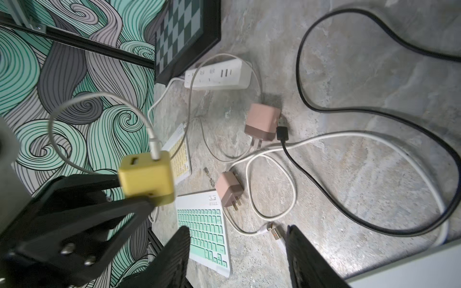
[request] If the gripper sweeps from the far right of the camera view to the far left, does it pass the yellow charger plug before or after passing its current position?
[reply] after
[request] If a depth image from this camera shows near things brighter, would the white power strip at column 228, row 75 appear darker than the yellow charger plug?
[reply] yes
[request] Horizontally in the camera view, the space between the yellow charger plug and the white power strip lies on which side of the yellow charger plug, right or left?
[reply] right
